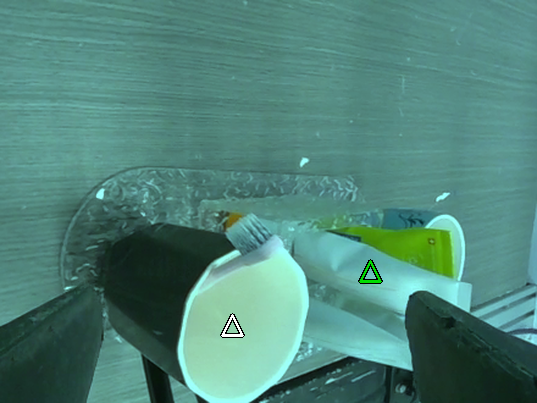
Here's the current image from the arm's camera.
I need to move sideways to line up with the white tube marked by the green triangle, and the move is 6.6 centimeters to the right.
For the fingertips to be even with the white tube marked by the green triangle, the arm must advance 9.7 centimeters.
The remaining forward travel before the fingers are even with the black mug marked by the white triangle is 5.2 centimeters.
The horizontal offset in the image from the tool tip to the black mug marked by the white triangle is 1.2 centimeters to the left.
